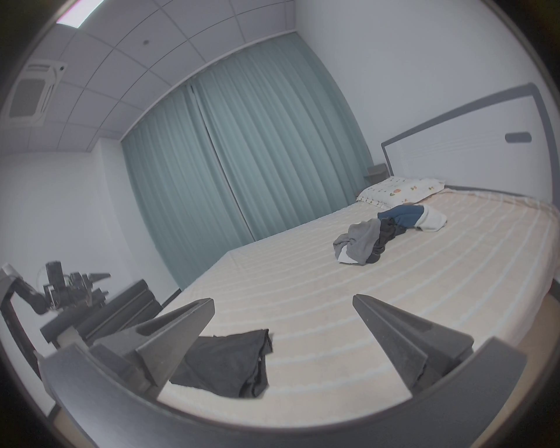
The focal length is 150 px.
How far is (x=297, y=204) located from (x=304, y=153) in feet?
1.89

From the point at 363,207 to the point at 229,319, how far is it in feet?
3.92

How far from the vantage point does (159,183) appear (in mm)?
1761

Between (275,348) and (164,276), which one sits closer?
(275,348)

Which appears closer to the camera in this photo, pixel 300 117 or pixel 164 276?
pixel 300 117

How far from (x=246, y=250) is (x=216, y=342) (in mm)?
1050

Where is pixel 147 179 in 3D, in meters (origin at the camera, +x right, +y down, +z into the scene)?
(-1.979, -0.669, 1.761)

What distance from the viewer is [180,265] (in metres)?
2.01

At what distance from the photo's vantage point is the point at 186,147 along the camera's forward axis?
1634 mm

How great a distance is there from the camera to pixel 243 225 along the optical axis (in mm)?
1804

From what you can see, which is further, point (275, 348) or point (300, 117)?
point (300, 117)

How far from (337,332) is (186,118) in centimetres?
247.7

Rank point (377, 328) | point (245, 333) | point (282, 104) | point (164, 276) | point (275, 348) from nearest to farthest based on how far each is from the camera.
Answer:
1. point (377, 328)
2. point (275, 348)
3. point (245, 333)
4. point (282, 104)
5. point (164, 276)

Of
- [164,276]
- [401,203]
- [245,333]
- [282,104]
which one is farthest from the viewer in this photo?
[164,276]

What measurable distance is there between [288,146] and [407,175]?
1220 mm

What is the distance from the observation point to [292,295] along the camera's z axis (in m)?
0.53

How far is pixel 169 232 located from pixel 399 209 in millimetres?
2530

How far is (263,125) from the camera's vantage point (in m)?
1.53

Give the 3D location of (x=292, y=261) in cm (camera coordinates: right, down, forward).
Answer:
(7.0, 19.7, 80.5)

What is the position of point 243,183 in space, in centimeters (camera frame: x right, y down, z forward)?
(-41.8, -47.1, 169.9)

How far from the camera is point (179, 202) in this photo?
5.897 ft

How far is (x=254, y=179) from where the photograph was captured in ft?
5.51

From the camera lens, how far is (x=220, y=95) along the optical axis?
1461 mm
